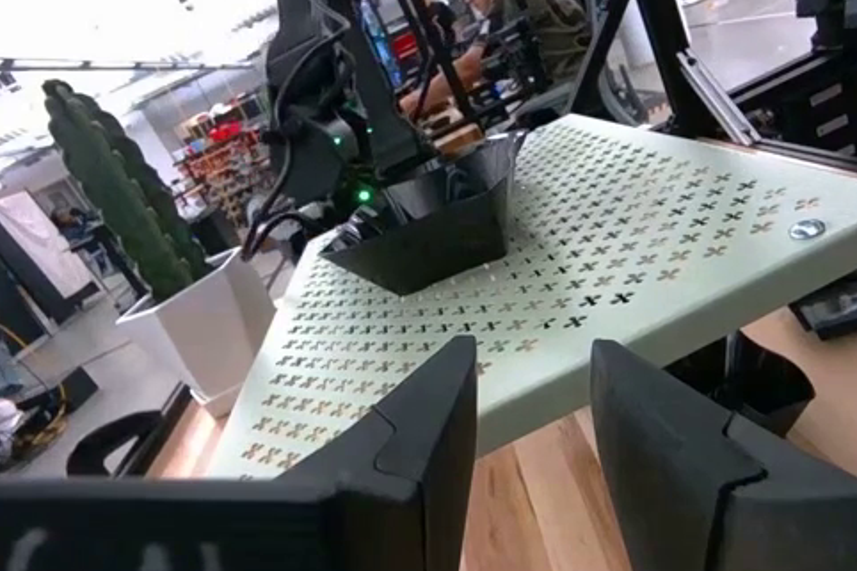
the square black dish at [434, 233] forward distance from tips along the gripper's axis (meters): 0.15
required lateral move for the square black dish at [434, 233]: left
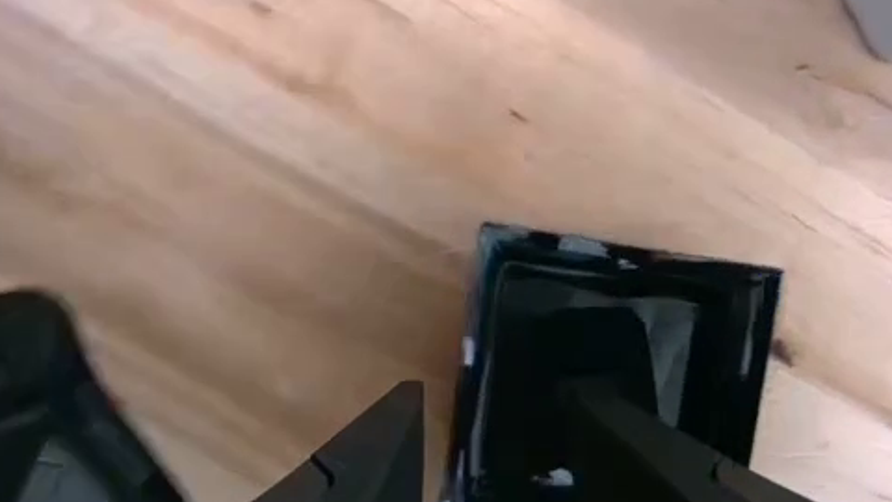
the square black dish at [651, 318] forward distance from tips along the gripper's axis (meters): 0.02
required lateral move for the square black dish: right
